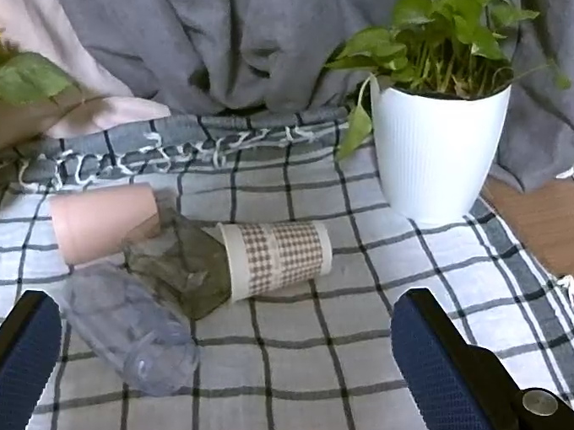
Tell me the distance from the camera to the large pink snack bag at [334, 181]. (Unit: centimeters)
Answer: not in frame
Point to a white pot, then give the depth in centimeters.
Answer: [437, 148], 44.9 centimeters
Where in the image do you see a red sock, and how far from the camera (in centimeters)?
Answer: not found
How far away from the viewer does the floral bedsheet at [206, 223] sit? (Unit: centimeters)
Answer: floral bedsheet not found
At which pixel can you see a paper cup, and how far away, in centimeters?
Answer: [277, 254], 44.1 centimeters
